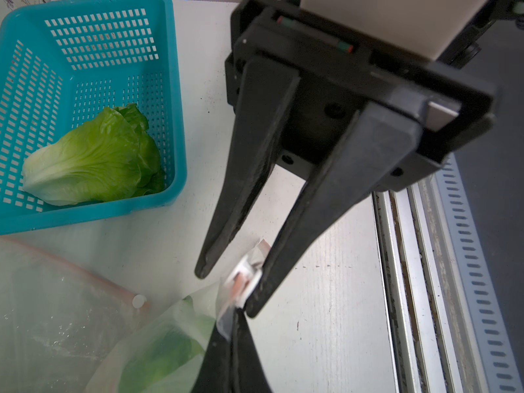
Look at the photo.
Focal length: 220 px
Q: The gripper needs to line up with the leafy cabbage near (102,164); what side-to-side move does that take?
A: Left by 16.2 cm
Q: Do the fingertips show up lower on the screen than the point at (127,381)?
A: No
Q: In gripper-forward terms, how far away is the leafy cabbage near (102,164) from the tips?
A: 19.8 cm
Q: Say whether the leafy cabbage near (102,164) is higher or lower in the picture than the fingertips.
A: Higher
